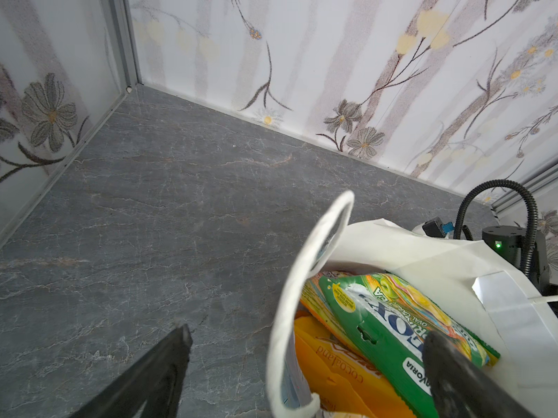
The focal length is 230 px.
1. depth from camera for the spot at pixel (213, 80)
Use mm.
570 millimetres
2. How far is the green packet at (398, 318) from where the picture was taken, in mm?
187 millimetres
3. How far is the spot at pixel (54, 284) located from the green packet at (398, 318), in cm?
40.0 centimetres
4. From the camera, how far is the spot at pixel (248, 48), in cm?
51.0 centimetres
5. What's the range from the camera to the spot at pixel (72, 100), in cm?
44.8 centimetres
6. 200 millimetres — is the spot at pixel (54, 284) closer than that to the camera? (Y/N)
N
